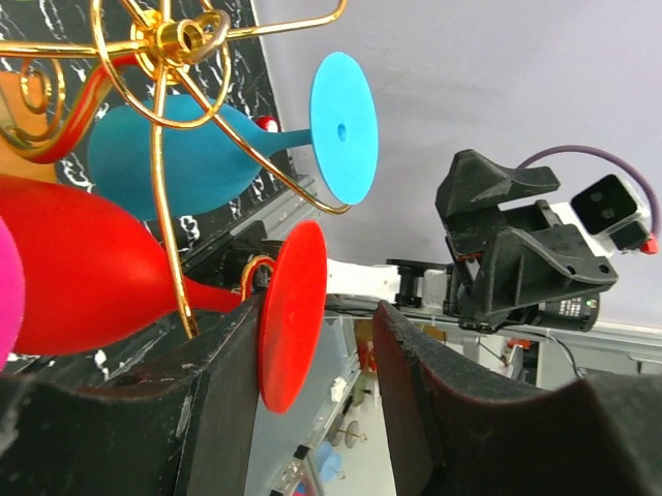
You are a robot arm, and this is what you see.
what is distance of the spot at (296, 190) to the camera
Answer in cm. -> 19.7 cm
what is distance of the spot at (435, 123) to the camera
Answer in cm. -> 65.3 cm
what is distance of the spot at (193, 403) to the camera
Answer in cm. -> 7.0 cm
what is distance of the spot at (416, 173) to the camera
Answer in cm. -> 71.4 cm
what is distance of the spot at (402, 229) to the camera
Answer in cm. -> 78.7 cm
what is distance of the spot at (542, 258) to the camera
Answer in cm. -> 27.4 cm
